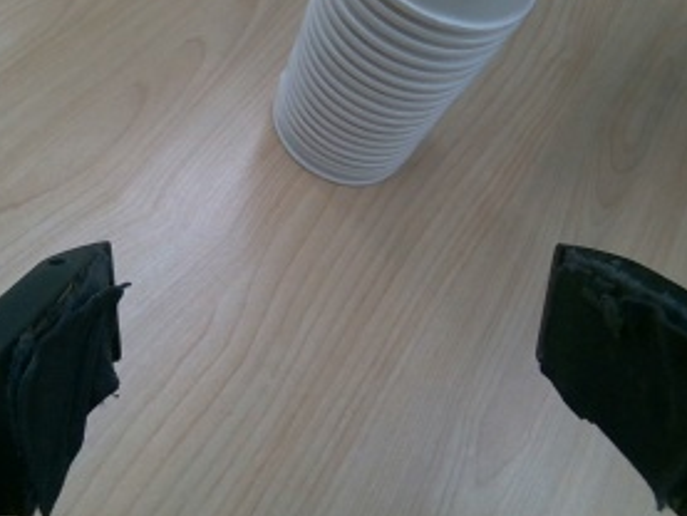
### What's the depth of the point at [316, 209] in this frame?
about 251 mm

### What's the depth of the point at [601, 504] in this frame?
about 243 mm

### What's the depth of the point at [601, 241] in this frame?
about 305 mm

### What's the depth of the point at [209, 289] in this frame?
about 218 mm

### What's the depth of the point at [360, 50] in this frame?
about 194 mm

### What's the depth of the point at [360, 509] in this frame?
about 205 mm

